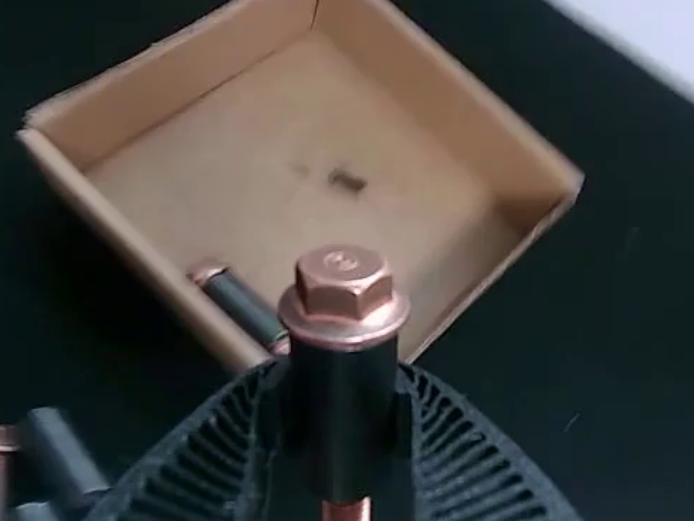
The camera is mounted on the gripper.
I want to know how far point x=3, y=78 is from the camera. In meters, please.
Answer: 0.291 m
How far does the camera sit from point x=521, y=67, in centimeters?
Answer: 34.9 cm
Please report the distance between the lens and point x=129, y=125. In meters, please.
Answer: 0.276 m
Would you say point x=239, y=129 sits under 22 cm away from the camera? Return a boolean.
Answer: False
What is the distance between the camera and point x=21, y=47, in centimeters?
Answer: 29.9 cm
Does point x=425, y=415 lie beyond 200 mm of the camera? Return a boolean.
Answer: False
